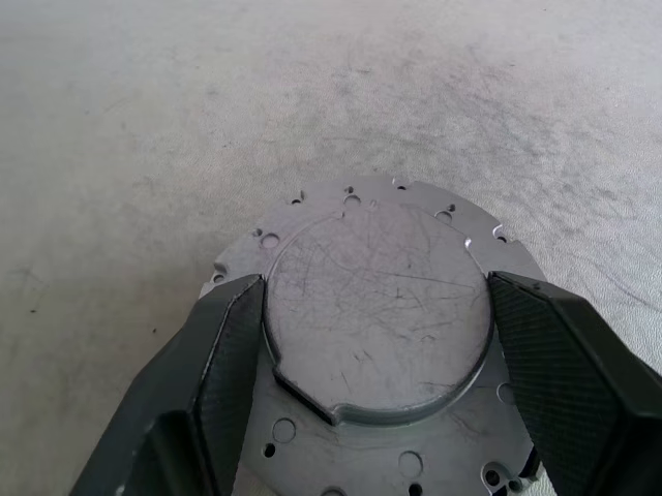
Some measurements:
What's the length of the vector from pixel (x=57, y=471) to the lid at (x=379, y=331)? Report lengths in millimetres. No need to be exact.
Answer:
approx. 90 mm
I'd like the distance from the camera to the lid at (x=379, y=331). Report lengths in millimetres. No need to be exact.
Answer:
approx. 94 mm
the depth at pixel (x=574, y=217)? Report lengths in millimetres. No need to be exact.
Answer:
approx. 177 mm
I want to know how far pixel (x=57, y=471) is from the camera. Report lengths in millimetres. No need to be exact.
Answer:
approx. 103 mm
